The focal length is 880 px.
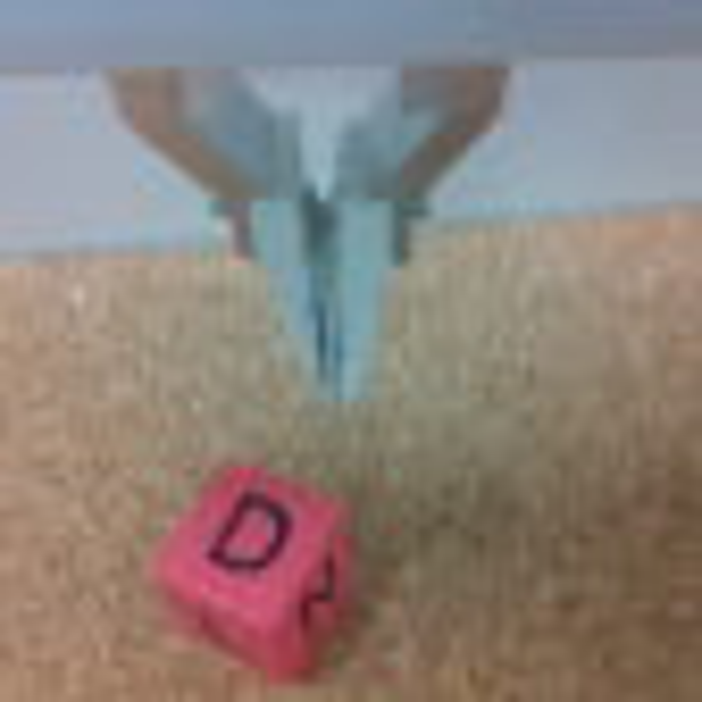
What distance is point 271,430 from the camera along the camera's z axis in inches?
10.58

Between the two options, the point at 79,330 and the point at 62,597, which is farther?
the point at 79,330

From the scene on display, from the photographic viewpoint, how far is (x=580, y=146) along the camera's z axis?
29.6cm

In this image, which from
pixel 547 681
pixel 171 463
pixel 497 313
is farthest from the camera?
pixel 497 313

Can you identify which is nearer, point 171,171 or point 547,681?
point 547,681

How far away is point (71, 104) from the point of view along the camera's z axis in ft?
0.937

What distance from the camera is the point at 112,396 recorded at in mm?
282

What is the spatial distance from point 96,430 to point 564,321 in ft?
0.499

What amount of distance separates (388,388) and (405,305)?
34 mm

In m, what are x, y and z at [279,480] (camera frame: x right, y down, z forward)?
(-0.019, 0.031, 0.215)

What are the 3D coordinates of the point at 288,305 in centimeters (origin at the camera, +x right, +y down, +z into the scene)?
(-1.2, -0.8, 15.3)

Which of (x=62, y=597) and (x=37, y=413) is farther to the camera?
(x=37, y=413)

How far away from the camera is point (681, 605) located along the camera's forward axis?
0.225 m

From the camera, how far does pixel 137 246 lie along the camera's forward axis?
32.1cm

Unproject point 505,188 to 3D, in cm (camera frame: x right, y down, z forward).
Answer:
(5.1, -5.7, 30.7)

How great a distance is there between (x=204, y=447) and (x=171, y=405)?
0.020 metres

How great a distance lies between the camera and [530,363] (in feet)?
0.903

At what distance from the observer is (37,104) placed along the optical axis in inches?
11.25

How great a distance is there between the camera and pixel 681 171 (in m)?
0.303

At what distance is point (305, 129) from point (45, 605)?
0.166 meters

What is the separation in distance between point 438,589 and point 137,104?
15.8cm

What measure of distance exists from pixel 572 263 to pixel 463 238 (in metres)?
0.039

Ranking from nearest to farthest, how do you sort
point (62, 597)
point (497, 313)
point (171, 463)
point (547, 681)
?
1. point (547, 681)
2. point (62, 597)
3. point (171, 463)
4. point (497, 313)
